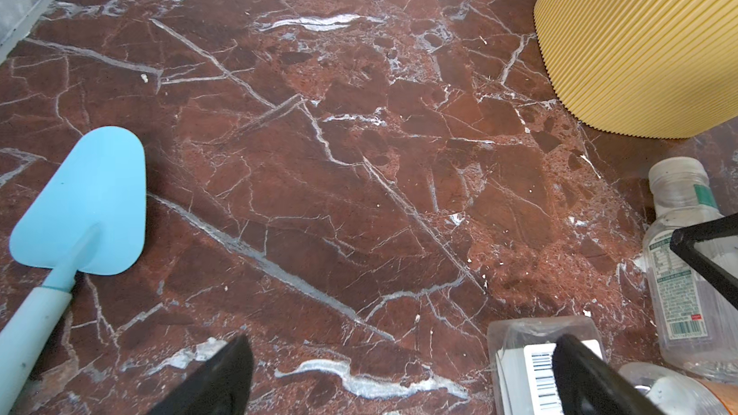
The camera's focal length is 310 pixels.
Input: Were the wrist camera rolled upside down about its lens axis, would the green-white labelled bottle @ (x=681, y=287) show up to the left or right of the light blue trowel @ (x=88, y=201)?
Output: Left.
Input: If a vertical line through the gripper splits the frame and I delete the piece holding the light blue trowel @ (x=88, y=201), is it the right or left piece that gets deleted?
Output: Left.
